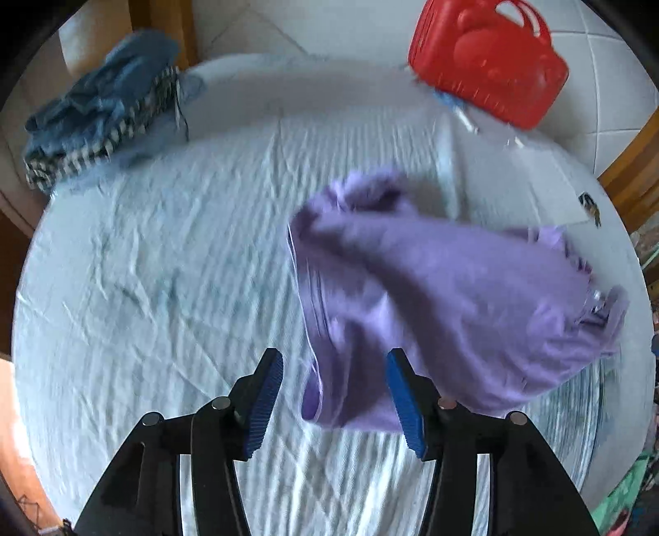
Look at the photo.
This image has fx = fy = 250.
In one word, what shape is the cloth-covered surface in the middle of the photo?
Round

The pale sheet at (x=157, y=256) is how far from the camera? Round it.
20 centimeters.

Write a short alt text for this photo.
A robot gripper faces a crumpled garment on a cloth-covered round surface, with more clothing and a red plastic item near the far edge.

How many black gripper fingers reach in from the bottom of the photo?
There are two black gripper fingers.

Which one is closer up, the surface at (x=374, y=483) or the surface at (x=463, y=333)?
The surface at (x=374, y=483).

